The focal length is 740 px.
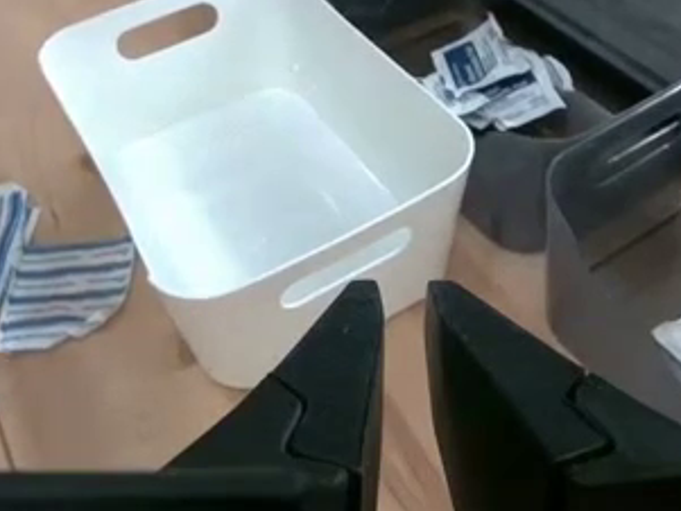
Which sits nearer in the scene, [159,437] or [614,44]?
[159,437]

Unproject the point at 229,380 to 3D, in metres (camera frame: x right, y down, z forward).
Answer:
(-0.046, 0.052, 0.311)

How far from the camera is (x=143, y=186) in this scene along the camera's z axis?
15.61 inches

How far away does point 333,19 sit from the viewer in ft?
1.17

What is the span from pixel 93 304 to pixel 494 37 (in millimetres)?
260

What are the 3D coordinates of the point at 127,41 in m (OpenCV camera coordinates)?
(-0.120, -0.120, 0.405)

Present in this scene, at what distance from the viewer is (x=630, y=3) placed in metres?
0.38

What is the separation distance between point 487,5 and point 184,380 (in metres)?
0.31

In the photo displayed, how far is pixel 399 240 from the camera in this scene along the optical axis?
11.19 inches

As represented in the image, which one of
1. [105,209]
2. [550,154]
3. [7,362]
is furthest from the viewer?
[105,209]

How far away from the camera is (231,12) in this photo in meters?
0.40

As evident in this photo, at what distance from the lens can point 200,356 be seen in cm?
30.1

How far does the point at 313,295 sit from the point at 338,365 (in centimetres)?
19.6

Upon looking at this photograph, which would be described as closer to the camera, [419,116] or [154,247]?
[419,116]

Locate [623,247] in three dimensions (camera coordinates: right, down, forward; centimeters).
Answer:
(13.4, -0.4, 34.6)

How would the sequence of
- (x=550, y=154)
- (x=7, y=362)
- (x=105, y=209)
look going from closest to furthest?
(x=550, y=154) < (x=7, y=362) < (x=105, y=209)

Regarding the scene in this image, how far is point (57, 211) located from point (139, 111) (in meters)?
0.07

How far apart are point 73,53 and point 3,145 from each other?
10.5cm

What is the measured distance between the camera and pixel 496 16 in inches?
18.16

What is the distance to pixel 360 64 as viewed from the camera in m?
0.35

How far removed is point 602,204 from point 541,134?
0.08m

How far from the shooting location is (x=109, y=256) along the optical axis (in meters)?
0.37

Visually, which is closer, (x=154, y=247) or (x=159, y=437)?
(x=159, y=437)
